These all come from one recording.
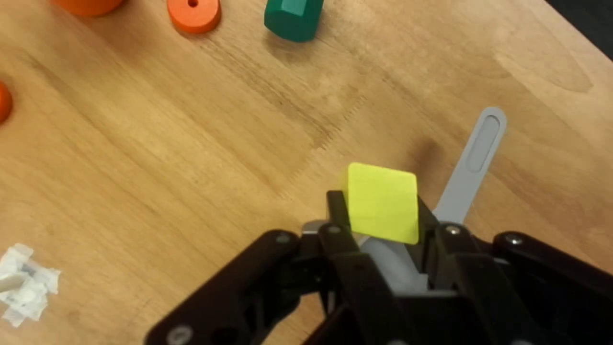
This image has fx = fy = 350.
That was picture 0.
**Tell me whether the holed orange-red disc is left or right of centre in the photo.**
left

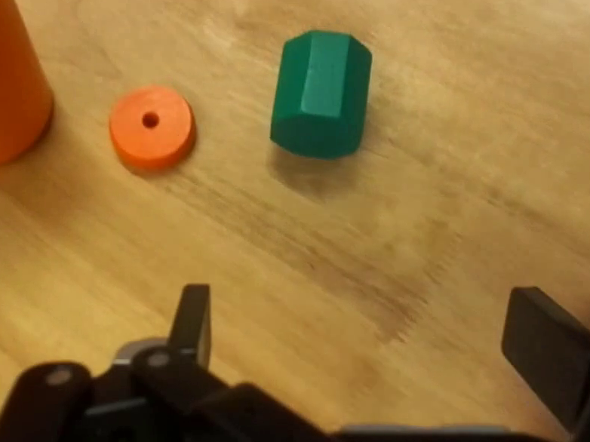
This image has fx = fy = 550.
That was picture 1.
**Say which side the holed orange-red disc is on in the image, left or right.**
left

